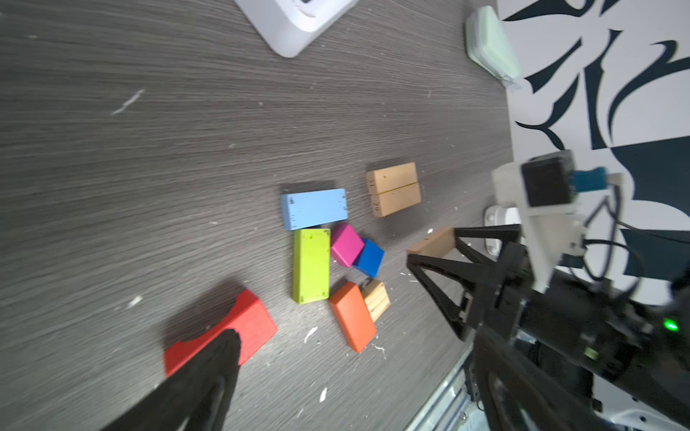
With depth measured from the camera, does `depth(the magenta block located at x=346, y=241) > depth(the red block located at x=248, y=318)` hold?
Yes.

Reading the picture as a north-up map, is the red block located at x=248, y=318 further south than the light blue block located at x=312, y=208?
Yes.

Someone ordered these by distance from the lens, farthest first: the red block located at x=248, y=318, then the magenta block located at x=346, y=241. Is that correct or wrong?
Wrong.

